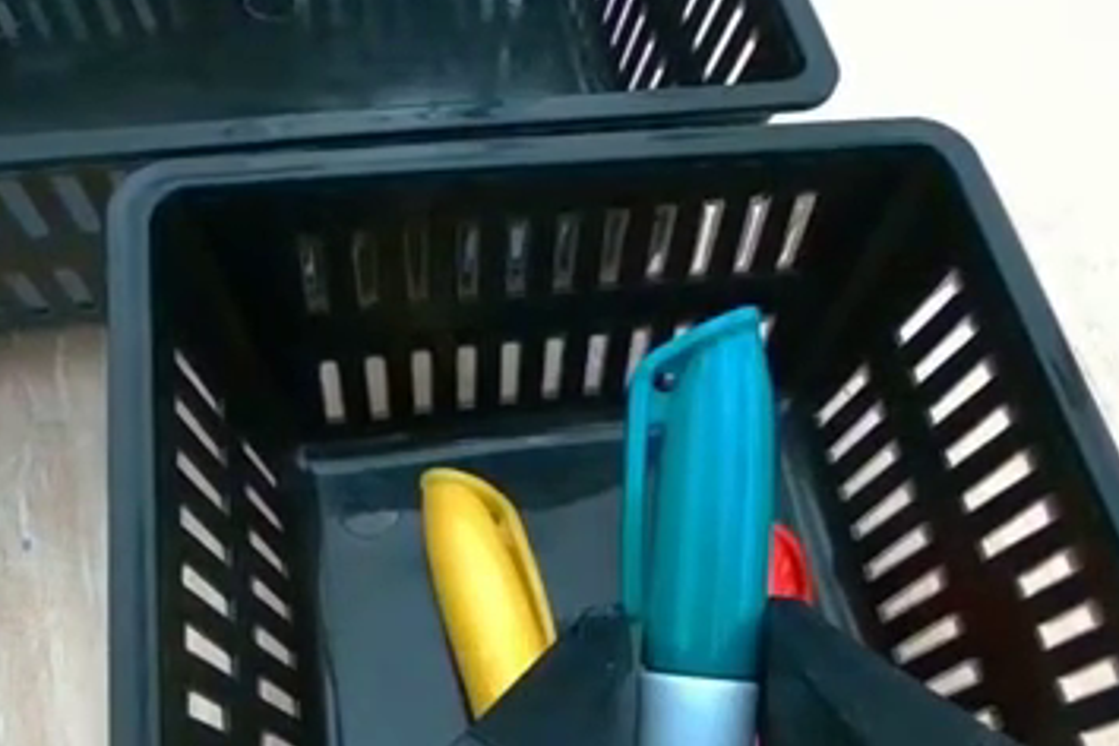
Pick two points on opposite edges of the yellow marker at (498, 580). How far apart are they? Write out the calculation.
Actual size ≈ 1.6 cm
Edges: (434, 600), (540, 568)
Size in pixels = √((540 - 434)² + (600 - 568)²) = 111 px
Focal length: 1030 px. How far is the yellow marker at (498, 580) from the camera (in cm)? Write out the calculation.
Depth = focal length × actual size / size in pixels = 1030 × 1.6 / 111 = 14.8 cm
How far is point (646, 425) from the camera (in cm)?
10.9
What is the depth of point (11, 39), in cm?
19.2
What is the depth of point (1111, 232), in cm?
21.2
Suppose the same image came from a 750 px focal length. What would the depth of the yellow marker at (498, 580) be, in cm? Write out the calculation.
Depth = focal length × actual size / size in pixels = 750 × 1.6 / 111 = 10.8 cm
